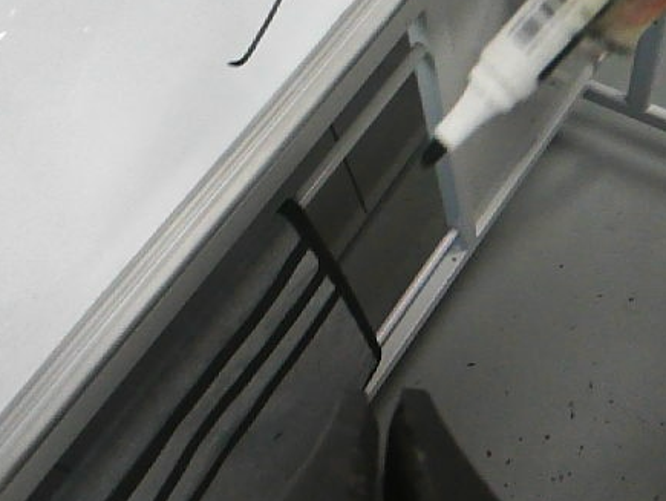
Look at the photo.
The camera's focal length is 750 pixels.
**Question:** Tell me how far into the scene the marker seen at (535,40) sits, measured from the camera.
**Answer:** 15.2 centimetres

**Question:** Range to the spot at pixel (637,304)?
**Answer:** 108.9 centimetres

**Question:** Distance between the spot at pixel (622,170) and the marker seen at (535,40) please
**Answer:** 112.4 centimetres

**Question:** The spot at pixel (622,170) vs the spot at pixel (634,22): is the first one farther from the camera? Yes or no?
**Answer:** yes

